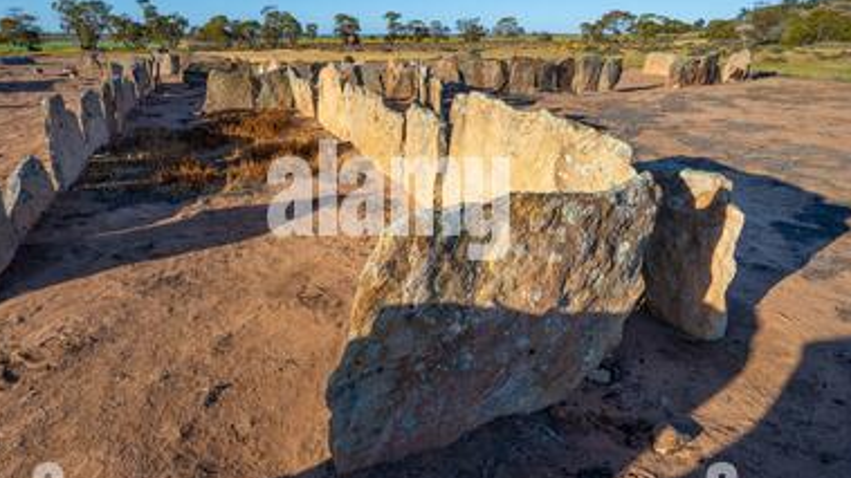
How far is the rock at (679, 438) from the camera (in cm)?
336.1
